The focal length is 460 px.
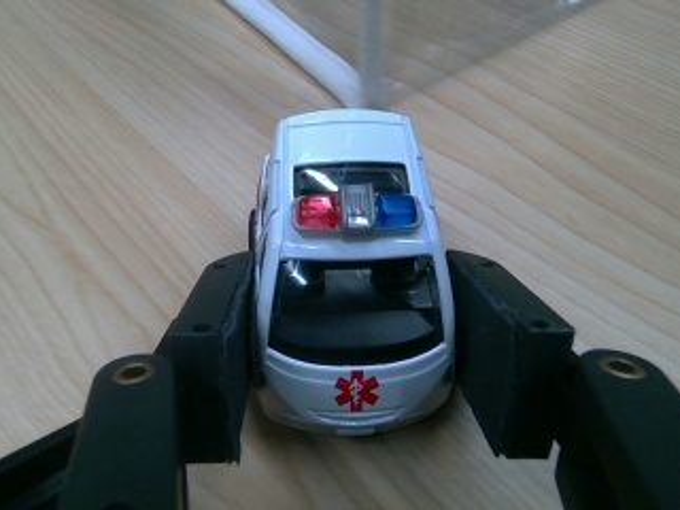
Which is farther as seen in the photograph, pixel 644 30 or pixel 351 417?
pixel 644 30

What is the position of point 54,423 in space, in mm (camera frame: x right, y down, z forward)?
(-64, 38, 99)

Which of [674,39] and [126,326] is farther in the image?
[674,39]

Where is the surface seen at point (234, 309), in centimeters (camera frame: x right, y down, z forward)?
(-1.7, 0.9, 7.3)

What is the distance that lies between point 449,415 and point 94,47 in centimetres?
17.3

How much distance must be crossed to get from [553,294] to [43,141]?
0.158 meters

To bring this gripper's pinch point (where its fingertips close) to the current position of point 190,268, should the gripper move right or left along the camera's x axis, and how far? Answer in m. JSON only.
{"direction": "left", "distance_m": 0.042}

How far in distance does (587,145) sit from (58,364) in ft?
0.532

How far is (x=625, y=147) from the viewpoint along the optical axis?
0.149 meters

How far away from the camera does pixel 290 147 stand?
0.291ft

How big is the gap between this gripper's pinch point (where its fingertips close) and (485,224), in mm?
46

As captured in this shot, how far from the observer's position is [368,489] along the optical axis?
0.096 metres

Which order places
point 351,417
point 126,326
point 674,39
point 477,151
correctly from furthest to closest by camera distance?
point 674,39 > point 477,151 > point 126,326 > point 351,417

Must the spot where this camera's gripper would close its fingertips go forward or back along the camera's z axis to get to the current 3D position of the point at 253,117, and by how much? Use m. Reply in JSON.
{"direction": "forward", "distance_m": 0.037}

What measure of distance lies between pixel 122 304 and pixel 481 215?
100mm

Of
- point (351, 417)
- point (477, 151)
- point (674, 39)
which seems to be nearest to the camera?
point (351, 417)

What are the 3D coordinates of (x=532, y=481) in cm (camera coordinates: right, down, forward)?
(4.0, 4.7, 9.9)

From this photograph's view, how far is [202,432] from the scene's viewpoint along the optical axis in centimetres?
6.8

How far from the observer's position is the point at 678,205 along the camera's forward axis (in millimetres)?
138

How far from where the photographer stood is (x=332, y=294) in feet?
0.264

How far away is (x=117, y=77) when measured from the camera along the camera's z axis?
0.520ft

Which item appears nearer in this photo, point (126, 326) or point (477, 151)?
point (126, 326)

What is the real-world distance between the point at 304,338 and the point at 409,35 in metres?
0.141

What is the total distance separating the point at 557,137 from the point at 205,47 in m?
0.126

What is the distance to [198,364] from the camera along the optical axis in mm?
65

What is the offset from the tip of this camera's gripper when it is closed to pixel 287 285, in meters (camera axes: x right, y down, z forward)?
(-0.011, -0.001, -0.034)

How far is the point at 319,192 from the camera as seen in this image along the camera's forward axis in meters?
0.083
